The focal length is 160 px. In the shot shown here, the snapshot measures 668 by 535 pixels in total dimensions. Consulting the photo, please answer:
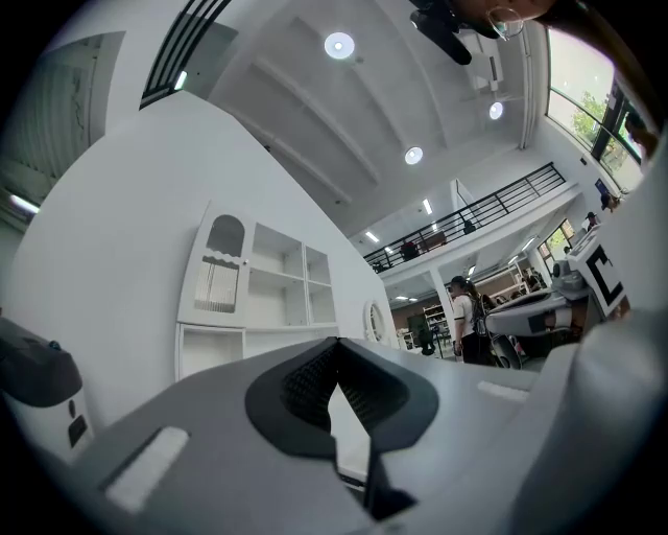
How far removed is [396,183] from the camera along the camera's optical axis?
4.954m

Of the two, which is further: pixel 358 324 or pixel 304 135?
pixel 304 135

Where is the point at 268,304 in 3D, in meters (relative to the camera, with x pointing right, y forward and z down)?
(-0.452, 1.014, 0.266)

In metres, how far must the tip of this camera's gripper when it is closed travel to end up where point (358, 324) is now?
1.753

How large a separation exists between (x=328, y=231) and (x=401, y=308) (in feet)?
19.801

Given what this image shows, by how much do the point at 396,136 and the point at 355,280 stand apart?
15.125 ft

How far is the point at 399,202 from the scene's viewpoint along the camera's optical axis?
508.5cm

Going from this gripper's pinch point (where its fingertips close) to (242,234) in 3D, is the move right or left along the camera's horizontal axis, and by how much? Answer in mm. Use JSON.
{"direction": "left", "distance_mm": 511}

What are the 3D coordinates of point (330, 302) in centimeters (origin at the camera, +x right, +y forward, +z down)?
(-3.6, 120.2, 28.6)

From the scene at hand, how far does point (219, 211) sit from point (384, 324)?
2257 millimetres

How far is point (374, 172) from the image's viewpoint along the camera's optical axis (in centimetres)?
474.7

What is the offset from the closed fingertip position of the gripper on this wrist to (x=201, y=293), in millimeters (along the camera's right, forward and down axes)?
(-555, 422, 60)

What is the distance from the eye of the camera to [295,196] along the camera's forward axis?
1.757 metres

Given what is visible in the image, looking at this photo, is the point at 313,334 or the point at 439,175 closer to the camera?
the point at 313,334

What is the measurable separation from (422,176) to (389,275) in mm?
3670

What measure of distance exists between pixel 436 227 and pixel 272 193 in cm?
462.5

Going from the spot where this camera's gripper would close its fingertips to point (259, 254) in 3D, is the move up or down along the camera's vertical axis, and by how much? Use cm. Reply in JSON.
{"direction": "up", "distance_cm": 13.6}

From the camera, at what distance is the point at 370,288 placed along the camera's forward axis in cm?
233.3

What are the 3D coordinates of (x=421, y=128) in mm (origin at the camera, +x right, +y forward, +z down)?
(2524, 3396, -4039)

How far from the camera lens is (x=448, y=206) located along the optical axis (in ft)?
16.934

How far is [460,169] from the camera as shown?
3804 mm

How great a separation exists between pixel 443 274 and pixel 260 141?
6597 mm

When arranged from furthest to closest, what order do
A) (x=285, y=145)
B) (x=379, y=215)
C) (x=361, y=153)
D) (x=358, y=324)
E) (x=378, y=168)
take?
(x=379, y=215), (x=378, y=168), (x=361, y=153), (x=285, y=145), (x=358, y=324)

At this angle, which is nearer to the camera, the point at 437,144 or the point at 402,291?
the point at 437,144

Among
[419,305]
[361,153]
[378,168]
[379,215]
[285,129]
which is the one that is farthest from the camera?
[419,305]

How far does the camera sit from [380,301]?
2.446m

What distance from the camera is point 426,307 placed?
20.212ft
